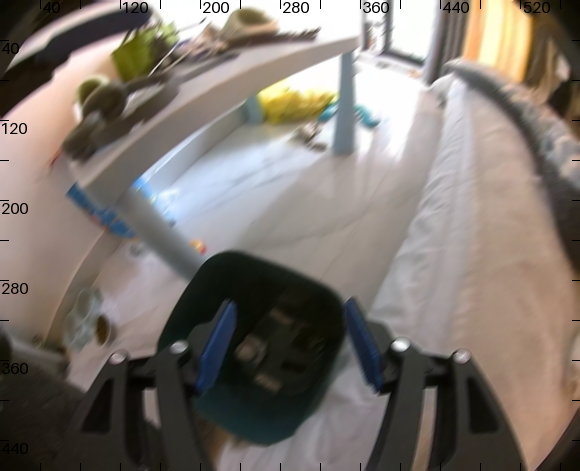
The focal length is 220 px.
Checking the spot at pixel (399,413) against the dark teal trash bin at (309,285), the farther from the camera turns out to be the dark teal trash bin at (309,285).
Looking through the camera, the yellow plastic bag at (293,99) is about 809 mm away.
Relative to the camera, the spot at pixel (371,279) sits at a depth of 545 mm.
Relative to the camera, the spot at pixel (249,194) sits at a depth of 722 mm.
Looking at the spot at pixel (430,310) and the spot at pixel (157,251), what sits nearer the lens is the spot at pixel (430,310).
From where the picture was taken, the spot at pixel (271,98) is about 816 mm away.
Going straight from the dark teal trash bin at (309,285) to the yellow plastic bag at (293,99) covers 861 mm.
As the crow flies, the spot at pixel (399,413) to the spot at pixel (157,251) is 379 mm.
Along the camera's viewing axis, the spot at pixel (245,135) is 888 mm out.
